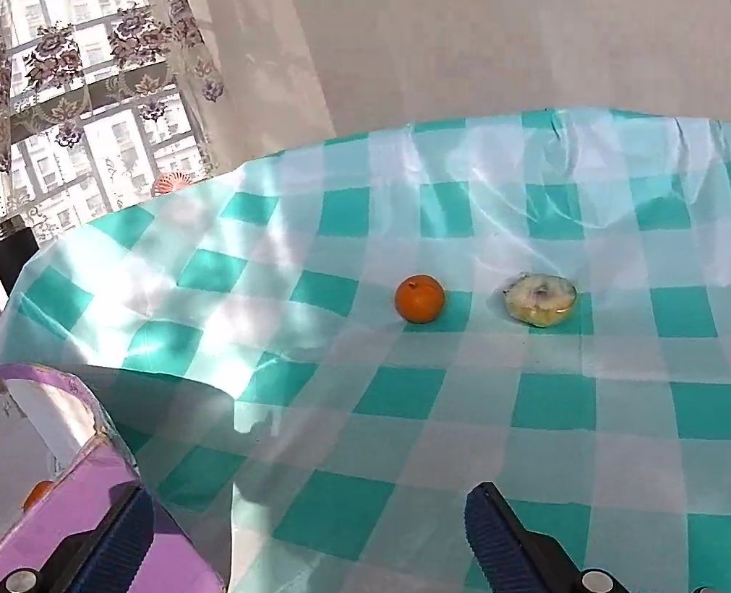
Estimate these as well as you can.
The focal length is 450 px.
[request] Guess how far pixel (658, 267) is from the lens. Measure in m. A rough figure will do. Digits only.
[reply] 0.34
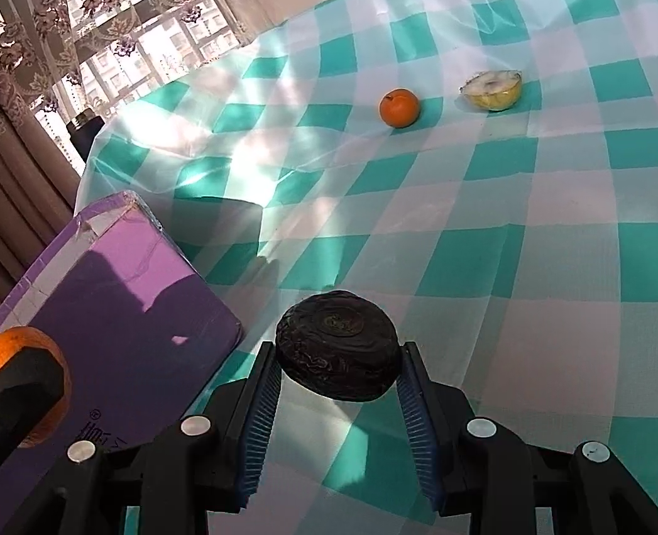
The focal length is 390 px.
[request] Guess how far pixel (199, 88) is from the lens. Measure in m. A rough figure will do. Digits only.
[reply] 0.46
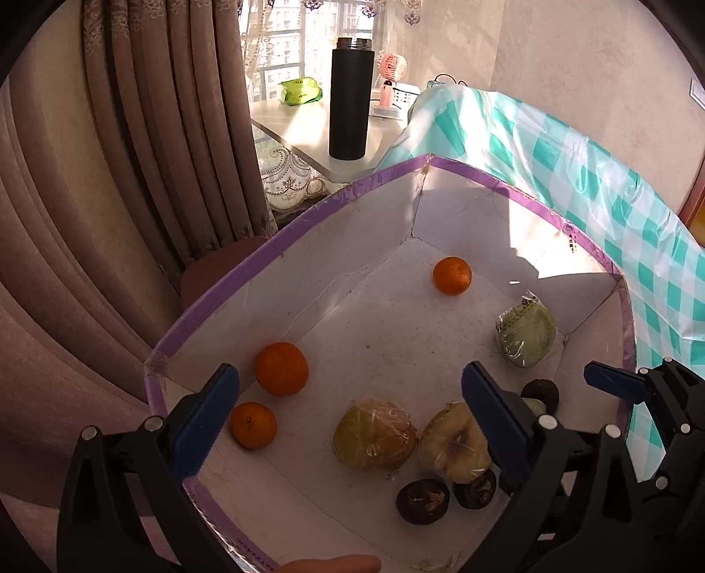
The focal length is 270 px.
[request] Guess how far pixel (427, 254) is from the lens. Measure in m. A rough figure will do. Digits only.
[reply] 0.32
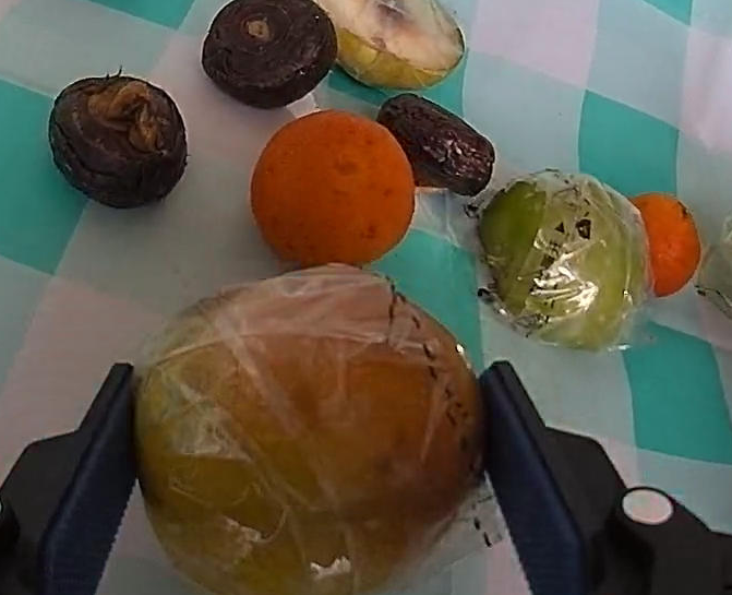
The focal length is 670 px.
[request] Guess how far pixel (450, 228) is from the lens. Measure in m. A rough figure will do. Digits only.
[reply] 0.22
